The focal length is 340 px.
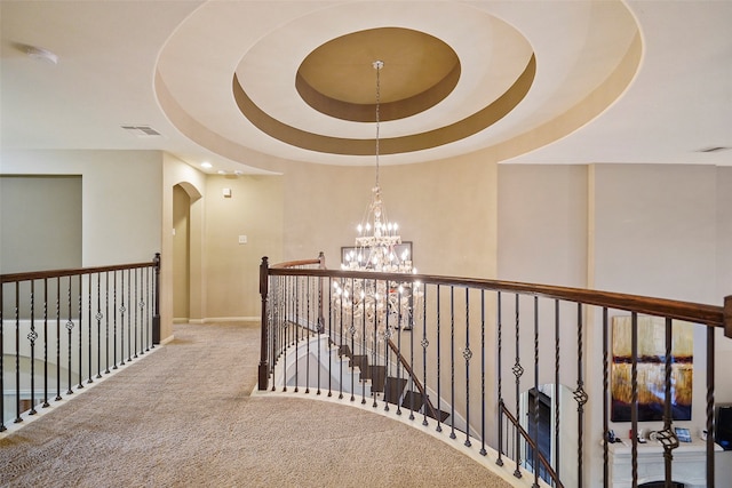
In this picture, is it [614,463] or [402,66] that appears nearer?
[402,66]

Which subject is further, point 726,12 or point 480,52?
point 480,52

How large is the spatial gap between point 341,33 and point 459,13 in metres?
1.01

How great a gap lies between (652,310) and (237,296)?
5882 millimetres

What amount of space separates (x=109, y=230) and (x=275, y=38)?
341 centimetres

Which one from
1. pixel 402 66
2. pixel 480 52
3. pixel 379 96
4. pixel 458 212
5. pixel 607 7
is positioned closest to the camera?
pixel 607 7

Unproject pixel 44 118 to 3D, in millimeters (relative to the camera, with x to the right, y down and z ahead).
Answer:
(-3178, -1242, 3393)

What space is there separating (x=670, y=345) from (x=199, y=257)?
6.10m

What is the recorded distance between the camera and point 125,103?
3.05 metres

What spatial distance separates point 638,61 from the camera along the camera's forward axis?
2457 mm

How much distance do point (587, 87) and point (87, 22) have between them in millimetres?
3966

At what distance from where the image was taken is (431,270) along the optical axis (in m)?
6.05

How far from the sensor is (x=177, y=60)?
2.86m

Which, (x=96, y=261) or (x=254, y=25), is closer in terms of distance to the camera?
(x=254, y=25)

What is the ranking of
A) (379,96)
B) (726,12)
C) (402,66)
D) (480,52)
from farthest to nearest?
(379,96) → (402,66) → (480,52) → (726,12)

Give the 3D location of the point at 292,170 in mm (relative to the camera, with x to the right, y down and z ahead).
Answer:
(-1299, -1289, 6051)

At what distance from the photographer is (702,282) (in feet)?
16.6

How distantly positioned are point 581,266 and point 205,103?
5528mm

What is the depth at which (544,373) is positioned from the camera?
5.20m

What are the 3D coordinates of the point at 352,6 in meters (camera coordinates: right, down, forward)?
(-0.10, -1.84, 2.65)

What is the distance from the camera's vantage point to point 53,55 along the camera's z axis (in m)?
2.30

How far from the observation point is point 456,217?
5727 millimetres

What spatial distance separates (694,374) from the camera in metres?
5.12
